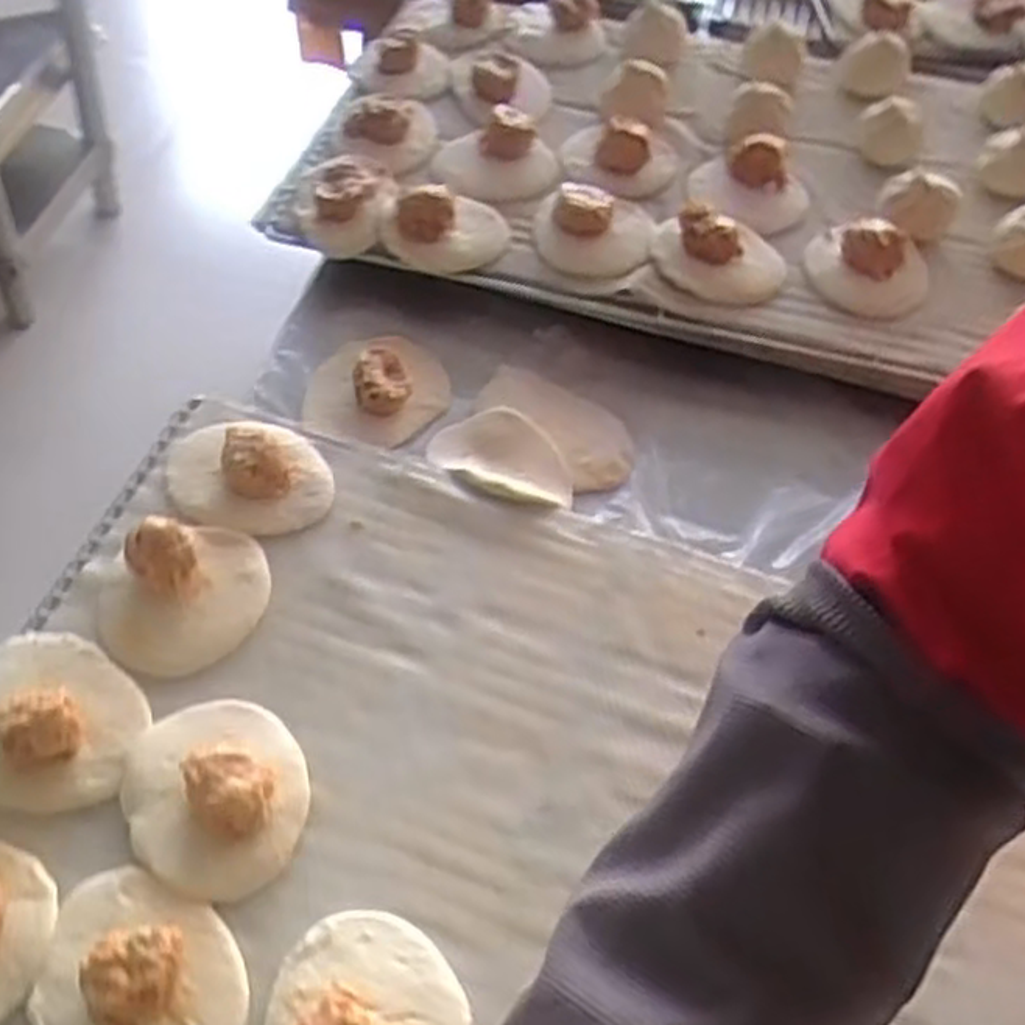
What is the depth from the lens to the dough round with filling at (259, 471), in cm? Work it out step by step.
Edges: (166, 458), (335, 495)
Physical size across the line of sight: about 10.5 cm
Size in the image = sqrt((335 - 166)^2 + (495 - 458)^2) = 173 px
Focal length: about 1080 px
Distance from the camera = focal length * physical size / size in the image = 1080 * 10.5 / 173 = 65.5 cm
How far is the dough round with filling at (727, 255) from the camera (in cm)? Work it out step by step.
Edges: (657, 228), (780, 289)
Physical size across the line of sight: about 9.9 cm
Size in the image = sqrt((780 - 657)^2 + (289 - 228)^2) = 137 px
Distance from the camera = focal length * physical size / size in the image = 1080 * 9.9 / 137 = 78.0 cm
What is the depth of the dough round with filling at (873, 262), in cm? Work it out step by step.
Edges: (803, 268), (928, 268)
Physical size across the line of sight: about 9.0 cm
Size in the image = 928 - 803 = 125 px
Distance from the camera = focal length * physical size / size in the image = 1080 * 9.0 / 125 = 77.8 cm
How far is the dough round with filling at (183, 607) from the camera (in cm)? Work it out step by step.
Edges: (98, 593), (271, 593)
Physical size across the line of sight: about 9.6 cm
Size in the image = 271 - 98 = 173 px
Distance from the camera = focal length * physical size / size in the image = 1080 * 9.6 / 173 = 59.9 cm
